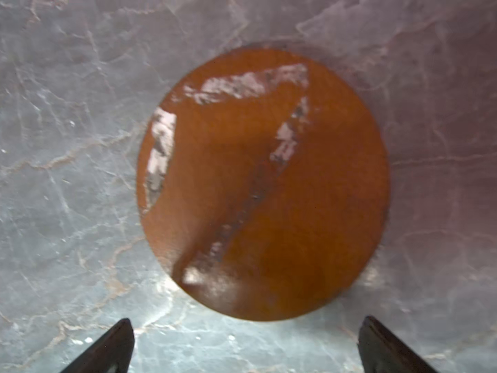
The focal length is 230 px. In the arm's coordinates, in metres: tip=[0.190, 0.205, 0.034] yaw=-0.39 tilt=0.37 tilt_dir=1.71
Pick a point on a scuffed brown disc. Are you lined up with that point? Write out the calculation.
Scuffed brown disc: pixel (262, 211)
Where the gripper would land: (246, 311)
Gap right in the picture ~ 0.007 m
Gap up in the picture ~ 0.044 m
Picture right, in the arm's axes = (cos(yaw), sin(yaw)) = (cos(-0.39), sin(-0.39)) = (0.925, -0.380)
Picture up, in the arm's axes = (-sin(yaw), cos(yaw)) = (0.380, 0.925)
Move = gap right * picture right + gap up * picture up = 0.007 * (0.925, -0.380) + 0.044 * (0.380, 0.925) = (0.023, 0.038) m
New position = tip + move = (0.190, 0.205) + (0.023, 0.038) = (0.213, 0.243) m
Length of the move = sqrt(0.023**2 + 0.038**2) = 0.044 m
Lined up (within 0.02 m)? 0.044 >= 0.02, so no
